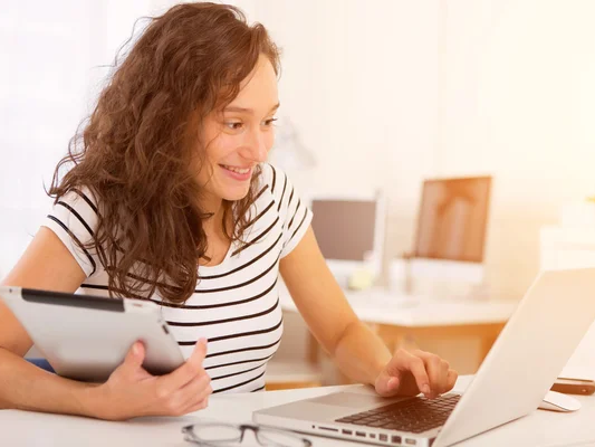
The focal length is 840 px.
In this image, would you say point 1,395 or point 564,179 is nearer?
point 1,395

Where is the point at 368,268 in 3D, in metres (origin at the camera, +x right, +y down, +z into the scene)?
(0.31, 0.20, 3.67)

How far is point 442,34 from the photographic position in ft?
12.8

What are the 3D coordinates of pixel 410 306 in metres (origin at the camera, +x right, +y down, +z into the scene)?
(0.43, 0.31, 3.15)

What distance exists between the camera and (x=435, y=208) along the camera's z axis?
361 cm

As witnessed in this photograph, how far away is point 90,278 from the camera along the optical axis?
151cm

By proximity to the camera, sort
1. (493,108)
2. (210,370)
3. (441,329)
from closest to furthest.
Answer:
(210,370), (441,329), (493,108)

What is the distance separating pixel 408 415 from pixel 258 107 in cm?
64

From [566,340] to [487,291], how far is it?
93.5 inches

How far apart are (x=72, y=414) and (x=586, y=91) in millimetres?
2754

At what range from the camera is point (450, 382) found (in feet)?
4.24

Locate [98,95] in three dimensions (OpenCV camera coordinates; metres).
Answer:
(-0.39, -0.25, 1.66)

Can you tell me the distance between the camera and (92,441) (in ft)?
3.29

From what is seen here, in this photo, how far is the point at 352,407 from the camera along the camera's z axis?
117cm

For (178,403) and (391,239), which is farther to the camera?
(391,239)

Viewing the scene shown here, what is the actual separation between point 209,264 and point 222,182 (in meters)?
0.17

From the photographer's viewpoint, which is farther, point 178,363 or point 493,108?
point 493,108

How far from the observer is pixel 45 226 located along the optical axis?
55.6 inches

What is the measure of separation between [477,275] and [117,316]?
2.61m

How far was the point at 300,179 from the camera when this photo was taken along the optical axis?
4.37m

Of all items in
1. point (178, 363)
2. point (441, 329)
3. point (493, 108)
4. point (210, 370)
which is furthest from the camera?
point (493, 108)

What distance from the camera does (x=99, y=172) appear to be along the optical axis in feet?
4.90

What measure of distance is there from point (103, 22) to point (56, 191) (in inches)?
100
